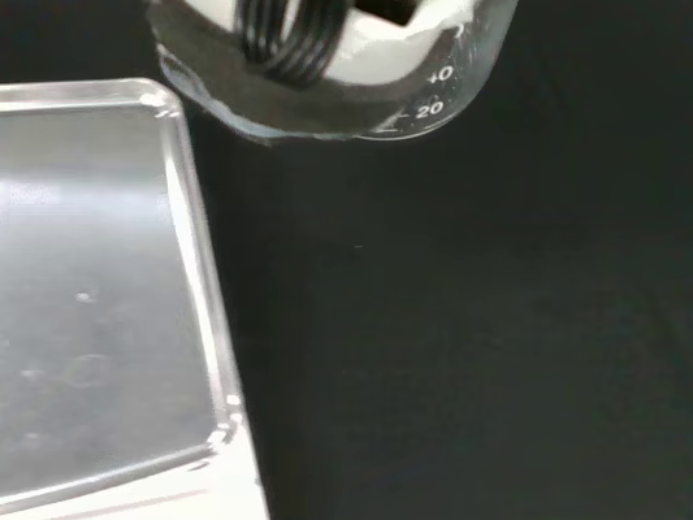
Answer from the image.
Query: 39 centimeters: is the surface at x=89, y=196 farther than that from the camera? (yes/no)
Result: no
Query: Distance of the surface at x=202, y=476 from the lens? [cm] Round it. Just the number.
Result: 25
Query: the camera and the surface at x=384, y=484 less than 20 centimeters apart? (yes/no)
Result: no
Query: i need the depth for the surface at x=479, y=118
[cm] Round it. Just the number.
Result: 37
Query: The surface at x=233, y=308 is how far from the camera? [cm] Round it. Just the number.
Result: 30
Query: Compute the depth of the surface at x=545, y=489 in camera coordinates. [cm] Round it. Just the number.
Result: 29
